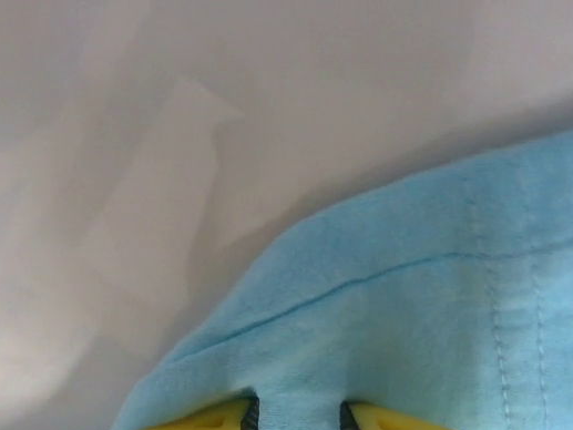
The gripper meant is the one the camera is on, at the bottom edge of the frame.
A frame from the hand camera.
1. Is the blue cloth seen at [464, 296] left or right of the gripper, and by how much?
3.1 centimetres right.
